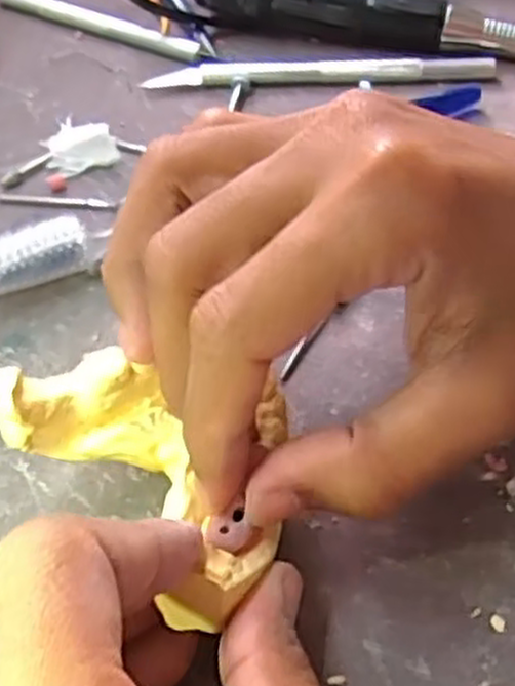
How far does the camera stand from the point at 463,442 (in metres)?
0.173

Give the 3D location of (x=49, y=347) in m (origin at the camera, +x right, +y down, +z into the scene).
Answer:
(-0.063, 0.001, 0.251)

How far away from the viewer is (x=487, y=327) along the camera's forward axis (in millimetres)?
168

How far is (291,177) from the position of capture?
0.558ft

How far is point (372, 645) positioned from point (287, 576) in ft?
0.089

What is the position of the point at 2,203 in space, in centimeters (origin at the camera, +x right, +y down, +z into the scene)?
(-9.1, -5.1, 29.2)

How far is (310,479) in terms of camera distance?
0.173 metres

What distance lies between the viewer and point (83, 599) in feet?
0.423

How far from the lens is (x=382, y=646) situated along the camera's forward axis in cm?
19.1

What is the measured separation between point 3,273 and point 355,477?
137mm

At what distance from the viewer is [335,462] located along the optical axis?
17.1 cm

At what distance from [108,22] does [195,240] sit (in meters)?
0.218

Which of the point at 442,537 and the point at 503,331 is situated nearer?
the point at 503,331

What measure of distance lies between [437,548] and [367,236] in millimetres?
89

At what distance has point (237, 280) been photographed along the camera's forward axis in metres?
0.161

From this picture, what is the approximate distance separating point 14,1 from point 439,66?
0.201 meters

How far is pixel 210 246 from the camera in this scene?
173 mm

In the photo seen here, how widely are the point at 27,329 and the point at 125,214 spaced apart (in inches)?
3.21

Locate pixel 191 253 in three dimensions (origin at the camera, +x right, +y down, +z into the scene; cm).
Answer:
(-1.4, -1.9, 17.3)
